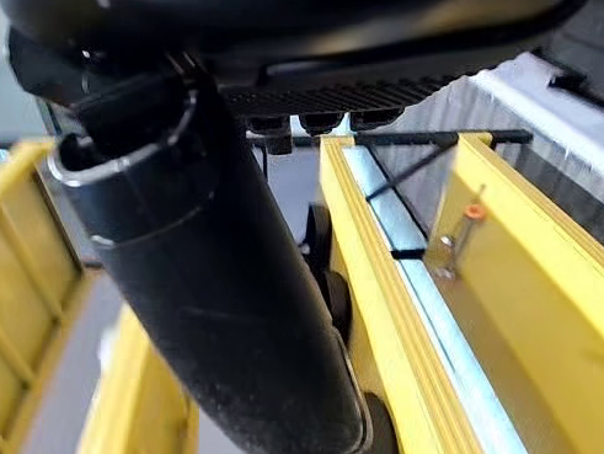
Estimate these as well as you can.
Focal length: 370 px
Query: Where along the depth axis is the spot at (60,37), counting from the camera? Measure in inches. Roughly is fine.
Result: 2 inches
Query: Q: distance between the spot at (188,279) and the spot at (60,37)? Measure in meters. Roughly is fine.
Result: 0.04 meters
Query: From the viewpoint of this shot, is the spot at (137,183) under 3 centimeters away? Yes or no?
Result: No
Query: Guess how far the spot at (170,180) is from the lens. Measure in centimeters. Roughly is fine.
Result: 5 centimeters
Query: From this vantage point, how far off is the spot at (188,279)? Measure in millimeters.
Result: 60 millimeters
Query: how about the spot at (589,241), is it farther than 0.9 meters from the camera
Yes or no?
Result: No
